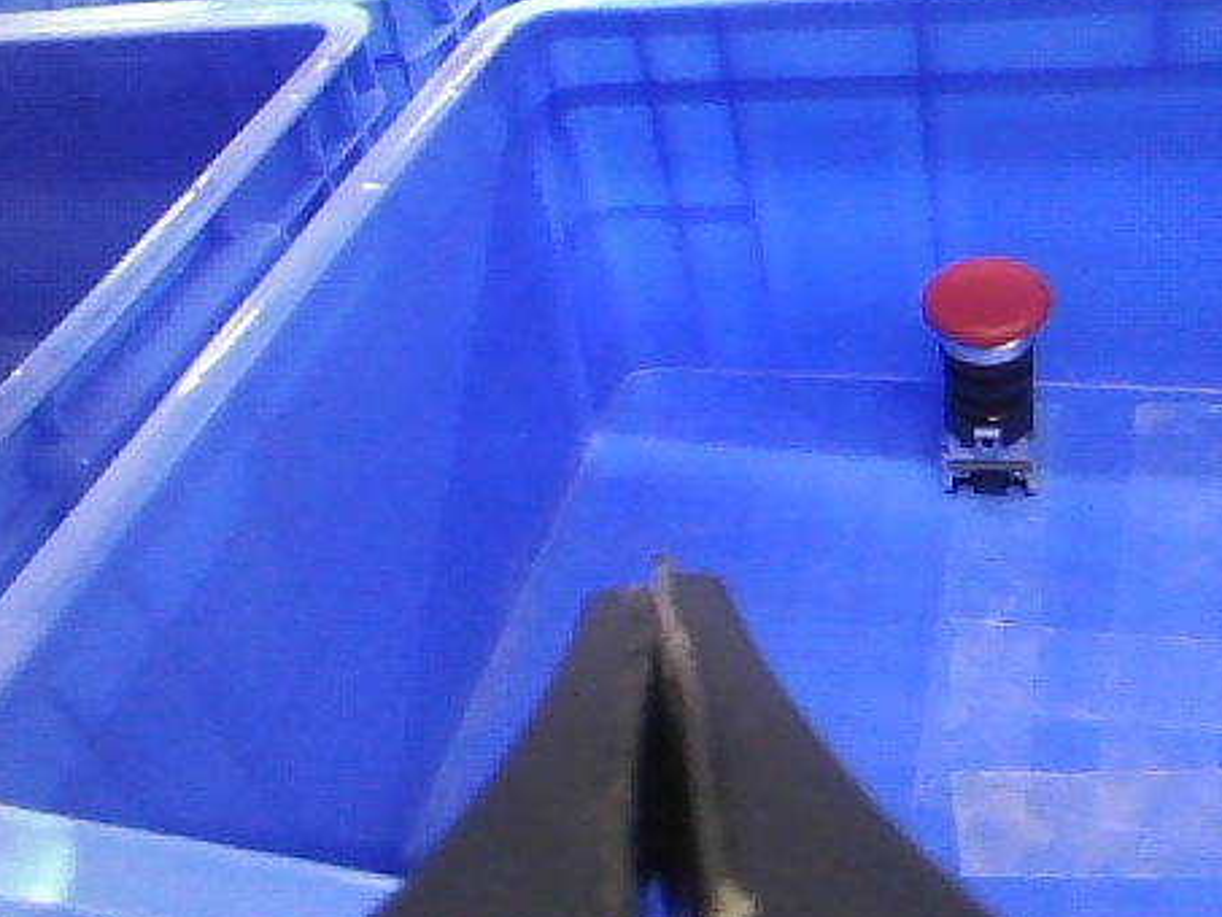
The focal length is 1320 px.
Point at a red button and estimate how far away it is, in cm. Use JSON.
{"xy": [985, 303], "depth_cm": 41.7}
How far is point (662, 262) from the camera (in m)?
0.505
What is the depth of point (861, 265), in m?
0.479
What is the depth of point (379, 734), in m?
0.372
